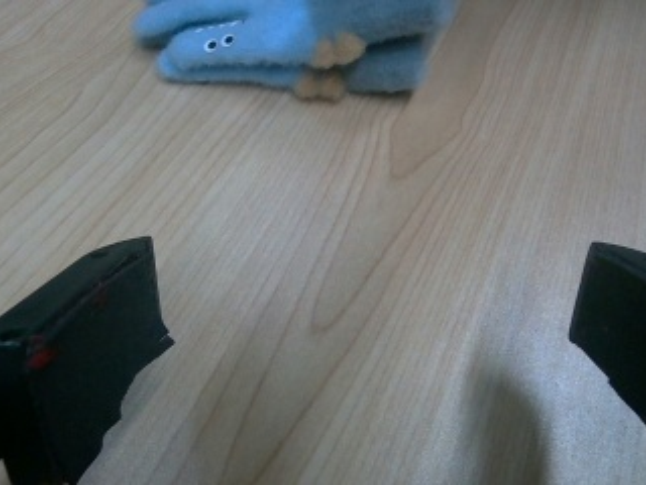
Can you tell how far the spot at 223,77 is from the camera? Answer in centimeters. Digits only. 17.1
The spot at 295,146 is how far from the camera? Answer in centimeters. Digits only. 15.4
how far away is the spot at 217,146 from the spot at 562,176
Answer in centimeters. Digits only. 11.7
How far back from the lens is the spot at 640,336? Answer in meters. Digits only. 0.073
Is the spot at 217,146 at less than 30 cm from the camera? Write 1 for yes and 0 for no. 1
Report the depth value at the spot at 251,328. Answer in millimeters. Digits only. 118
